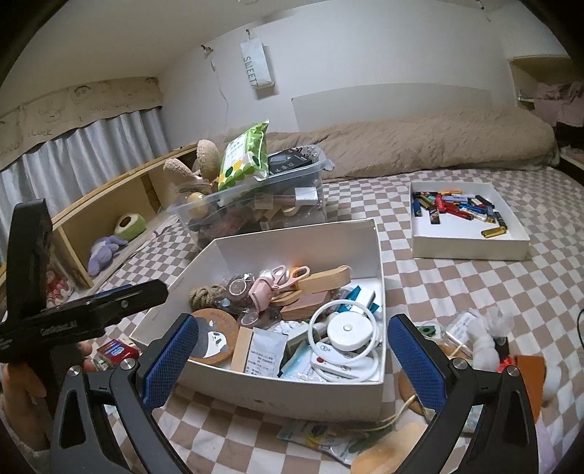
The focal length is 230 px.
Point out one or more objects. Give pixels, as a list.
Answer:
- ring (310, 334)
- shallow white tray (471, 233)
- white tuft (487, 337)

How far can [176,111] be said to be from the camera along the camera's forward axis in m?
1.131

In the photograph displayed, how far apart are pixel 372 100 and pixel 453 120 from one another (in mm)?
424

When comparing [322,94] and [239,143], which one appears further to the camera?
[322,94]

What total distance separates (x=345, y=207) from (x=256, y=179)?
33.6 centimetres

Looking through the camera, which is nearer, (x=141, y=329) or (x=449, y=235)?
(x=141, y=329)

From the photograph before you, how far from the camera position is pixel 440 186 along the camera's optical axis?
556 millimetres

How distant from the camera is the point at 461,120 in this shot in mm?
665

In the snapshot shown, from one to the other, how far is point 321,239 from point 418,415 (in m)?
0.299

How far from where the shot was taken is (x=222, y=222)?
486 millimetres

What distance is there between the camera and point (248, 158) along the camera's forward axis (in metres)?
0.403

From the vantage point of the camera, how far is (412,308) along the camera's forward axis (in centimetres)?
30.3

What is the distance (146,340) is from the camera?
253 mm

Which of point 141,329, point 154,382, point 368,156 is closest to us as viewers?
point 154,382

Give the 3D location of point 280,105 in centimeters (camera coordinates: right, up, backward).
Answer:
(-7.4, 78.6, -104.0)

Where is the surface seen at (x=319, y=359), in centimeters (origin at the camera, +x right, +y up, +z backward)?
(2.9, -12.4, -23.5)

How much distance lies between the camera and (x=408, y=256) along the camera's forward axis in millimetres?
407

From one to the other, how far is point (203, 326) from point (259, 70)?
1157 mm
